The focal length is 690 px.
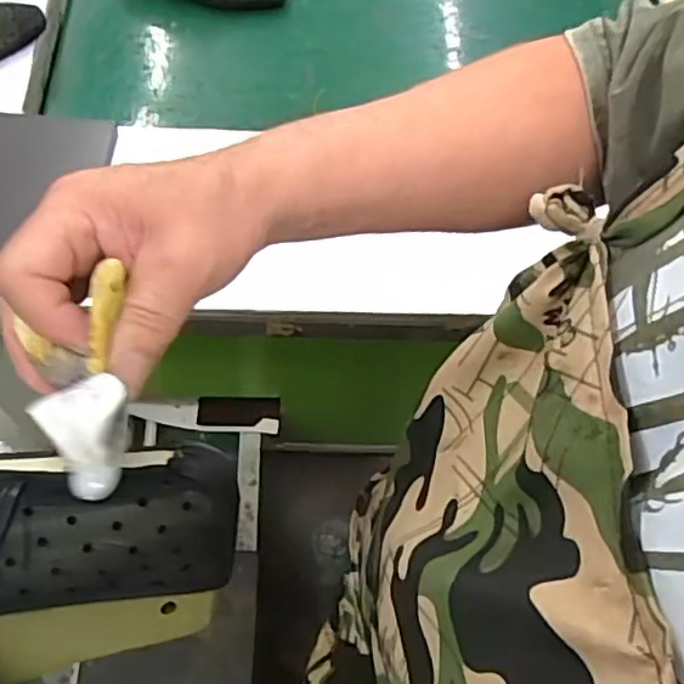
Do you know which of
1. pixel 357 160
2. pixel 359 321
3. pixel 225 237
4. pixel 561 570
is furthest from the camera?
pixel 359 321

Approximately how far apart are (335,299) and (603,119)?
39.0 centimetres

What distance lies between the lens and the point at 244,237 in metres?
0.293

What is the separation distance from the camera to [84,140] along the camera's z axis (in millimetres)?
820

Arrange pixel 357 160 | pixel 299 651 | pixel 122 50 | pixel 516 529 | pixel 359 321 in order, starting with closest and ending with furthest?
pixel 516 529 → pixel 357 160 → pixel 359 321 → pixel 122 50 → pixel 299 651

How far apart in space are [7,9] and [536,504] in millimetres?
899

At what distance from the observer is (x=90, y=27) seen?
3.113 ft

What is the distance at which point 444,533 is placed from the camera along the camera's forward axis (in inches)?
11.54

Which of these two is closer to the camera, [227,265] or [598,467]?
[598,467]

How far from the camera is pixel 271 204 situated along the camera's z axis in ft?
0.989

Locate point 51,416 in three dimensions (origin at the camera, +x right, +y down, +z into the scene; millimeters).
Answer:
(-114, 29, 264)

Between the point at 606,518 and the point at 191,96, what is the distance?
2.696ft

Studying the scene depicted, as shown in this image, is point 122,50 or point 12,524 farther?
point 122,50

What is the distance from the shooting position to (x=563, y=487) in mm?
232

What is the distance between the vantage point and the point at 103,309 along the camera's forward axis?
26.4cm

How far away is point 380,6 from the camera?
1.002 metres

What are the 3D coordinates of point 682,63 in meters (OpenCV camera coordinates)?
(0.151, -0.124, 0.324)

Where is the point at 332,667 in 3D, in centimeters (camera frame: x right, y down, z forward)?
(-1.4, 42.9, 91.5)

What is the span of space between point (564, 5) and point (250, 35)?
1.478 feet

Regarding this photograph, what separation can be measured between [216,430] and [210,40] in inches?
24.11

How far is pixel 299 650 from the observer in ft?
4.394

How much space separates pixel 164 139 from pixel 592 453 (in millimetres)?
726

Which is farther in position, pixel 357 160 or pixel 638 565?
pixel 357 160
